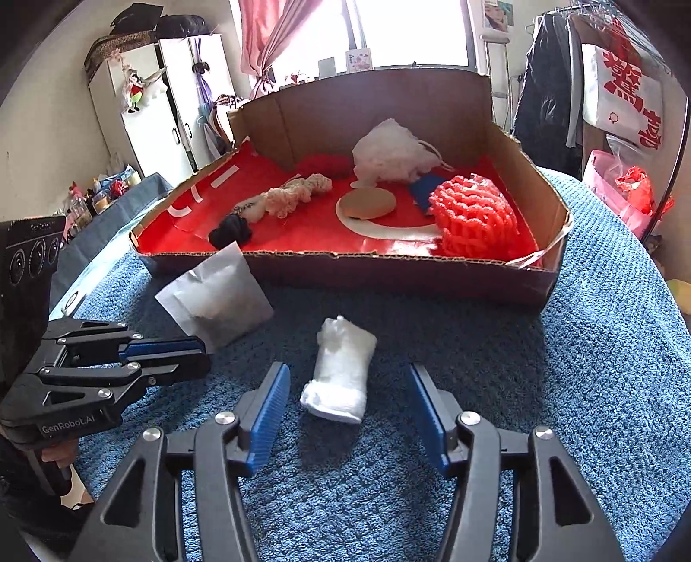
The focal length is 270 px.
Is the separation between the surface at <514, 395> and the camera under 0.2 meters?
Yes
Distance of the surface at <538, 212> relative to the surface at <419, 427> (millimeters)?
Roughly 143 millimeters
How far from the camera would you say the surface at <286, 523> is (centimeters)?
Roughly 8.4 centimeters
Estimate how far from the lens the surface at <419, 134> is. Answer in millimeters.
Roughly 289 millimeters
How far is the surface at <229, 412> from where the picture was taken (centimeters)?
Roughly 7.9 centimeters
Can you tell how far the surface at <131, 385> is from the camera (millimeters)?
Roughly 97 millimeters
